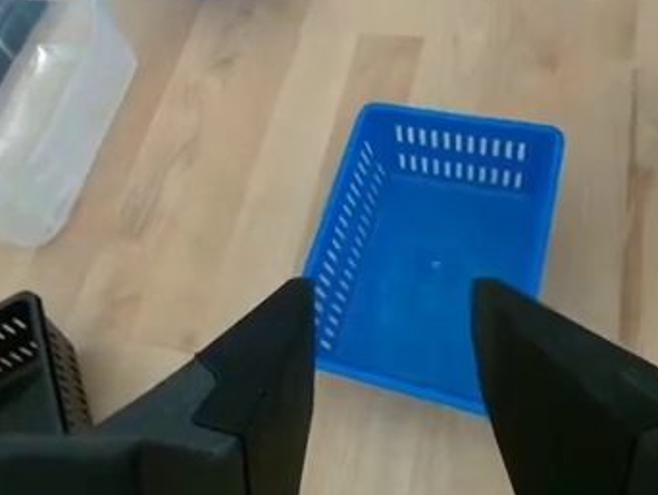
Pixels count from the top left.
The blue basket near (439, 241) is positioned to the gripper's right.
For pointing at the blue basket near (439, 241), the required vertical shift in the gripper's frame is down.
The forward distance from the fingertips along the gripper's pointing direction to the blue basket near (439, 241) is 24 centimetres.
